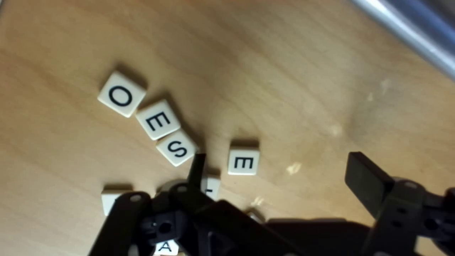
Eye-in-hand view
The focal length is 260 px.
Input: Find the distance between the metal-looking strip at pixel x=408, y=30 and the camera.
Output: It's 11.9 cm away.
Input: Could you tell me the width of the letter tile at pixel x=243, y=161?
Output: Maybe 1.9 cm.
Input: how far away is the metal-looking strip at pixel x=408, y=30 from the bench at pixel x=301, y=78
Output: Just about 5.1 cm.
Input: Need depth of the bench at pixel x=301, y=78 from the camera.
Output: The bench at pixel x=301, y=78 sits about 14.2 cm away.
